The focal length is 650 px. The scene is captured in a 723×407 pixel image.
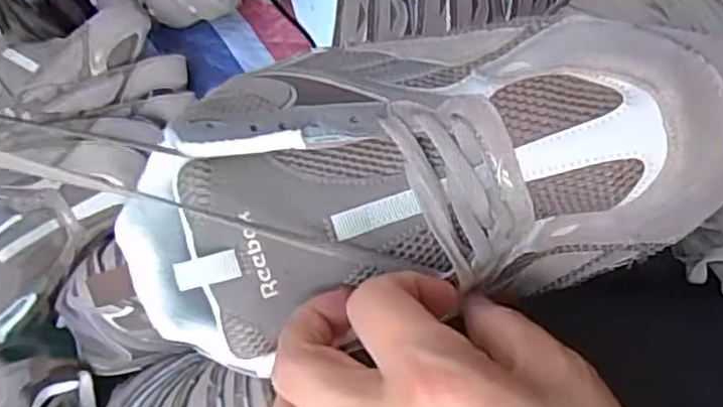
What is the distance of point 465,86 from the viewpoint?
0.27 metres

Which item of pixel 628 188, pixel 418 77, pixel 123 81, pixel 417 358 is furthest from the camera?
pixel 123 81

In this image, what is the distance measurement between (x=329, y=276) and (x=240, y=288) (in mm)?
34

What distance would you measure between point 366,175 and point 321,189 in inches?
0.71

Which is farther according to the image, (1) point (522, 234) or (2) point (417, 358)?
(1) point (522, 234)

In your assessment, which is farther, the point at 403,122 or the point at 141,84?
the point at 141,84

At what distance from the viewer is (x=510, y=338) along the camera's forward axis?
0.23m

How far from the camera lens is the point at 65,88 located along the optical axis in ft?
2.41

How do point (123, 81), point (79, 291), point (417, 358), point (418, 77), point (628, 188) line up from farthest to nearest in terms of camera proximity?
point (123, 81) > point (79, 291) > point (418, 77) > point (628, 188) > point (417, 358)

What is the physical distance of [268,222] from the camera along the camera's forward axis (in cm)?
25.5

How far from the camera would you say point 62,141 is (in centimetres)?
70.9

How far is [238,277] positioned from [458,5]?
527 mm

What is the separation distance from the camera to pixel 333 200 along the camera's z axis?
255 mm

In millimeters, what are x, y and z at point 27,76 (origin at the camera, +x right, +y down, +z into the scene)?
(-349, -135, 717)

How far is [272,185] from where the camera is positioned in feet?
0.85

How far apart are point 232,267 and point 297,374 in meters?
0.06

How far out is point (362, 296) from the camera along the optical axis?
0.732 ft

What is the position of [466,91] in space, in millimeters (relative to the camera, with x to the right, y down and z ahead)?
(44, -46, 265)

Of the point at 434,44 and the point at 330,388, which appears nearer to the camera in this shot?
the point at 330,388

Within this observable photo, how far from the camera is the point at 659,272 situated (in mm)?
305

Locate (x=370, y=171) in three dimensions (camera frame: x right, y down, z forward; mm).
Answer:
(4, -13, 259)

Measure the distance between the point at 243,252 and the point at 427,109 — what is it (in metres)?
0.09

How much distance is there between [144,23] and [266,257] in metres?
0.59
